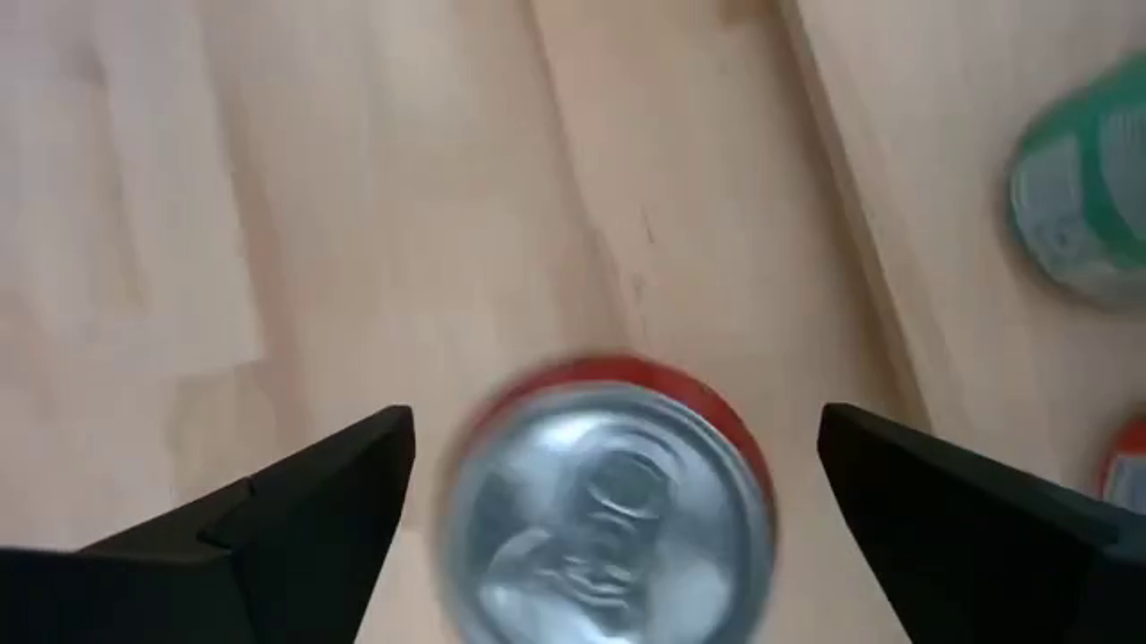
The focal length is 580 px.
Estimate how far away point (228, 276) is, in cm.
23.1
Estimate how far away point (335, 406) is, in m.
0.222
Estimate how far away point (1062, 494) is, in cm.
6.8
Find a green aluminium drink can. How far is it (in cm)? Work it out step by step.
Position in the image: (1080, 169)
Opposite edges: (1077, 92), (1077, 292)
Apparent size = 292 − 92 = 200 px
True size ≈ 5.3 cm
Distance from the camera = focal length × true size / apparent size = 580 × 5.3 / 200 = 15.4 cm
